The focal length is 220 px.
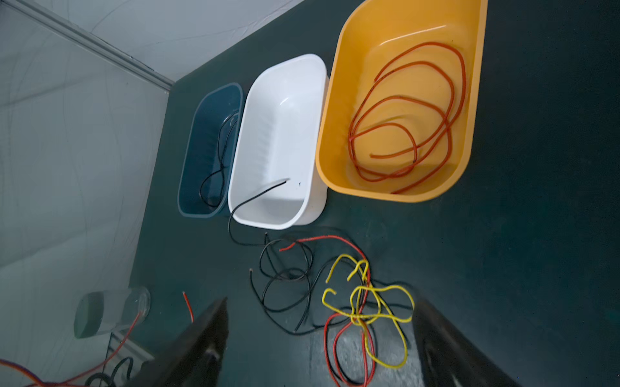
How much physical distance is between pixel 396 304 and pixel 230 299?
0.30 meters

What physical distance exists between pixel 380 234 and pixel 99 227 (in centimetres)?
76.4

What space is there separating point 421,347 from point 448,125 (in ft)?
0.78

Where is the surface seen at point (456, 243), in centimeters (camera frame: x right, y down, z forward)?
(14.4, 5.8, 23.3)

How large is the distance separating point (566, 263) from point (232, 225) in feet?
1.51

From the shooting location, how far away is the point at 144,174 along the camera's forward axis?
2.291 feet

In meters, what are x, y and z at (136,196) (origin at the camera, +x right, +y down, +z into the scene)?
(-0.574, 0.031, 0.676)

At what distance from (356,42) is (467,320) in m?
0.34

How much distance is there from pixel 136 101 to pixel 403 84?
818mm

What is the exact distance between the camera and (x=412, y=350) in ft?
0.77

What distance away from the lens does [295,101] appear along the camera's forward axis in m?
0.40

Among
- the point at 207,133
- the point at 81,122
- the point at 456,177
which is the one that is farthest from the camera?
the point at 81,122

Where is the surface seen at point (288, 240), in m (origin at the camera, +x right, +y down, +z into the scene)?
(-0.051, 0.081, 0.350)

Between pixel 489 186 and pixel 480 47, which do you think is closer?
pixel 480 47

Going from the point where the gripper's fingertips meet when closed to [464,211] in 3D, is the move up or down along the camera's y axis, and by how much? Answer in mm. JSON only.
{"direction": "up", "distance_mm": 25}

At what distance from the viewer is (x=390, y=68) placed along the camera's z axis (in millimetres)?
314

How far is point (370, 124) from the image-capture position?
1.027 ft

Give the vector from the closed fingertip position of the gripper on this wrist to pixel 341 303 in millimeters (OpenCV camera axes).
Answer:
(28, 94, 191)

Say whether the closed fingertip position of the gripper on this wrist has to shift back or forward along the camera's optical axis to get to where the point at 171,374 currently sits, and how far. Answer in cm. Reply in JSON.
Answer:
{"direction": "back", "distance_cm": 3.3}

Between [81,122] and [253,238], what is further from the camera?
[81,122]

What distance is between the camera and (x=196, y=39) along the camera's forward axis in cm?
59.7

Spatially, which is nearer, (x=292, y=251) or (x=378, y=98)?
(x=378, y=98)

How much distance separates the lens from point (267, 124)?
1.344ft

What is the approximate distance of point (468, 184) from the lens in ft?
0.78

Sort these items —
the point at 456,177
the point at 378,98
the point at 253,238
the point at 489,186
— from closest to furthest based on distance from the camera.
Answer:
the point at 456,177
the point at 489,186
the point at 378,98
the point at 253,238

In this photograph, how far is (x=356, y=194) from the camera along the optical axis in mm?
235

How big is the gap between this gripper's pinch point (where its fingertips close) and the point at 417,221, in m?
0.20
